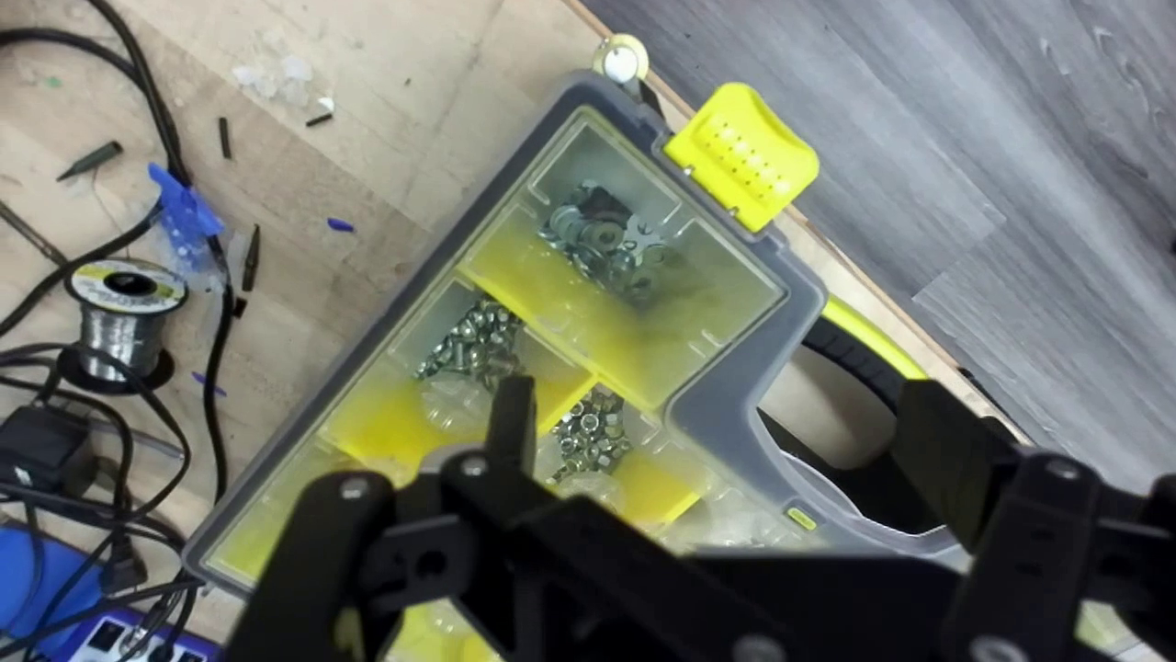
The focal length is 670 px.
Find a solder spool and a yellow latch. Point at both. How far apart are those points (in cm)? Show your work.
Solder spool: pixel (123, 322), depth ≈ 34.7 cm
Yellow latch: pixel (744, 155), depth ≈ 23.9 cm
Offset across the image ≈ 30.0 cm
Depth offset = 34.7 − 23.9 = 10.8 cm
Total distance = √(offset across the image² + depth offset²) = √(30.0² + 10.8²) = 31.9 cm
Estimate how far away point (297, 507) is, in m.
0.102
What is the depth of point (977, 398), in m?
0.416
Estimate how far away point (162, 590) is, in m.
0.445
